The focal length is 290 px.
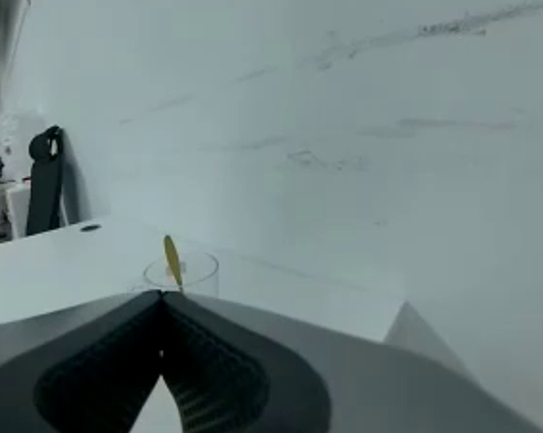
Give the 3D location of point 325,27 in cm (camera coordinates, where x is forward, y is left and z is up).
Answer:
(33.5, -8.2, 23.3)

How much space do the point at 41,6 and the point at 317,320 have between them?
1919mm

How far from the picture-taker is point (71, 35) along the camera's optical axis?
0.805 metres

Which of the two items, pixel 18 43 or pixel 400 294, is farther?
pixel 18 43

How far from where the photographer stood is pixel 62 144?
1.169 metres

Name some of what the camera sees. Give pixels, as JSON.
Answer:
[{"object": "yellowish spoon", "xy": [169, 257]}]

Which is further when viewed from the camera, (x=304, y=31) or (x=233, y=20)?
(x=233, y=20)

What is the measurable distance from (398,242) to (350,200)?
0.263 feet

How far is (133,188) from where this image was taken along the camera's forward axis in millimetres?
782

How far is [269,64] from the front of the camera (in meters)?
0.400

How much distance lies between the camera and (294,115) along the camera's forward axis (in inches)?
16.07

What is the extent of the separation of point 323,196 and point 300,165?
54 mm

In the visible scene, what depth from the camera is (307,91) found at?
38.3 cm

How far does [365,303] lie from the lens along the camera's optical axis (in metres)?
0.395

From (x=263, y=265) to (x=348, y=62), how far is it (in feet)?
1.133

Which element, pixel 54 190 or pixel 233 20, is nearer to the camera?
pixel 233 20

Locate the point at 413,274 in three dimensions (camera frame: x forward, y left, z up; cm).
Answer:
(38.2, -18.0, -7.6)

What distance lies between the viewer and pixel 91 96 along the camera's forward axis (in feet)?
2.689
